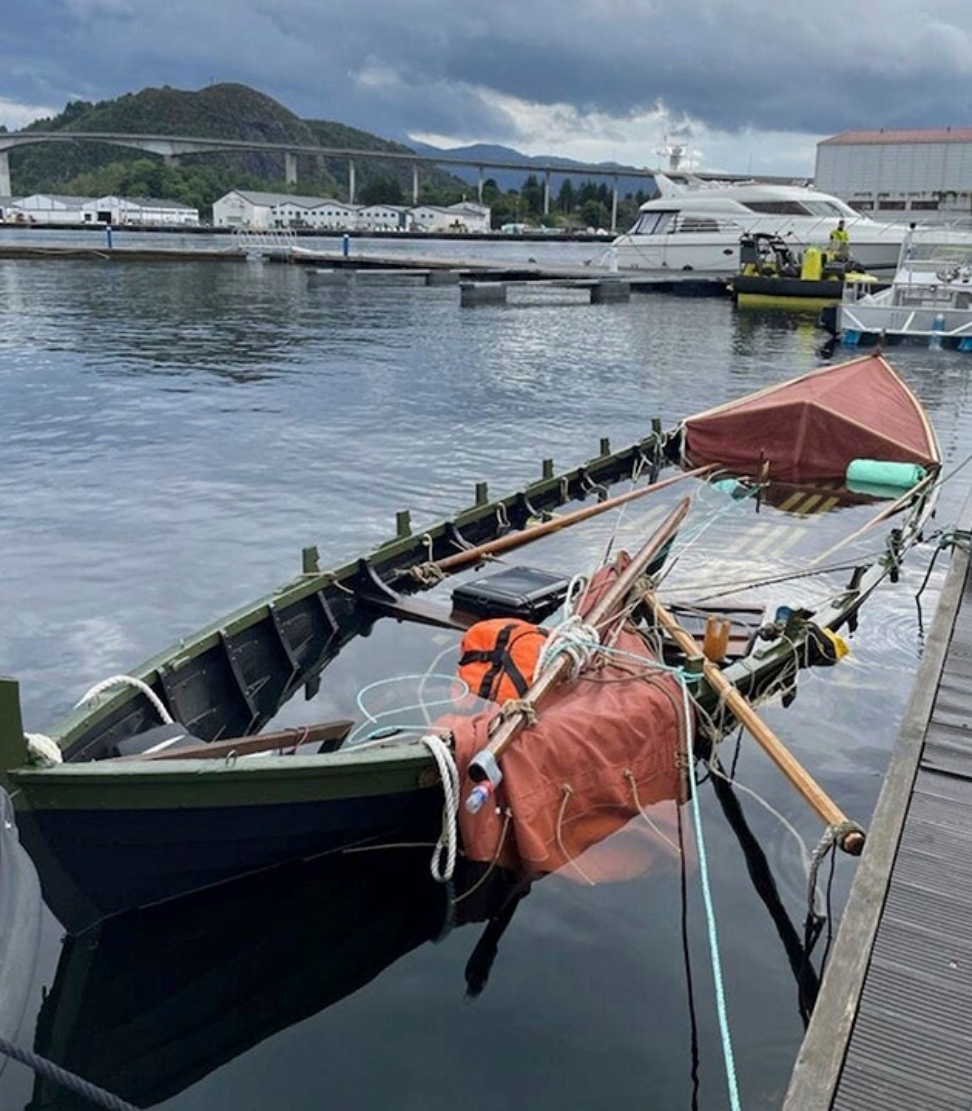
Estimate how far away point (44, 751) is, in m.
6.301
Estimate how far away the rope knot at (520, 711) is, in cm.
752.0
